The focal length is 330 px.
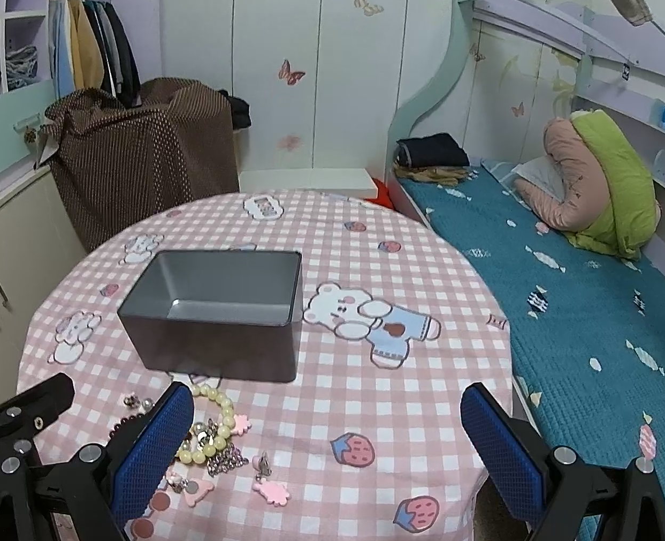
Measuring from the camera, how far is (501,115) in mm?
1484

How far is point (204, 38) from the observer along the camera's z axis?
1.165 metres

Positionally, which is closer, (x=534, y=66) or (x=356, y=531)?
(x=356, y=531)

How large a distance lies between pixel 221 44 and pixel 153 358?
1516mm

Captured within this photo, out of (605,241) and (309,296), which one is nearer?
(309,296)

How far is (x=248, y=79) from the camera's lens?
132.6cm

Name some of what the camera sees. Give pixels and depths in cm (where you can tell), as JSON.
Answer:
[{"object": "teal cover", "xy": [592, 330], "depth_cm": 69.4}, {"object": "grey metal tin", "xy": [218, 320]}, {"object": "cream bead bracelet", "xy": [218, 416]}]

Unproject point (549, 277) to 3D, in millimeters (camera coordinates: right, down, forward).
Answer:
(684, 11, 882)

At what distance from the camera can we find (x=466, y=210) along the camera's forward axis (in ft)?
3.950

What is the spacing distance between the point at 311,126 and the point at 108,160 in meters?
0.989

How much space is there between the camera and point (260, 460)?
0.196 meters

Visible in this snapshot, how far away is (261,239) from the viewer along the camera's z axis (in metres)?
0.437

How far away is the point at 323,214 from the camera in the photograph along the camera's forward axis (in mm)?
500

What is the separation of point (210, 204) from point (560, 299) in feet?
3.071

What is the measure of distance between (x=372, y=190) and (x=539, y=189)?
76.8cm

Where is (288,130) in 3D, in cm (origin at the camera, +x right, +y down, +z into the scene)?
(-21.1, -68.3, 149.8)

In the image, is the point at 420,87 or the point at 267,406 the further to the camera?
the point at 420,87

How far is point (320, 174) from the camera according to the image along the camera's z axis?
1.541m
